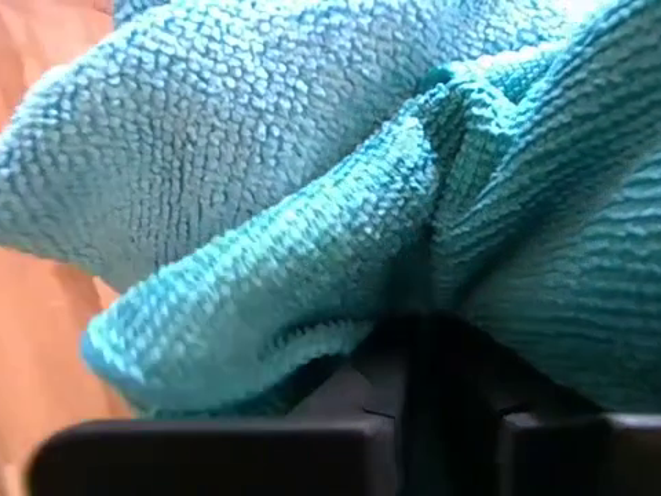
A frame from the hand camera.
distance from point (178, 360) to point (40, 142)? Report lengths in centimetres. No need to be exact. Just the number.
Answer: 5
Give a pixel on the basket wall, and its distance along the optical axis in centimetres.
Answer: Basket wall not visible.
What's the range from the camera to the top teal towel seen at (344, 164)? Report lengths in centimetres. No need to be exact. Just the number.
Answer: 9
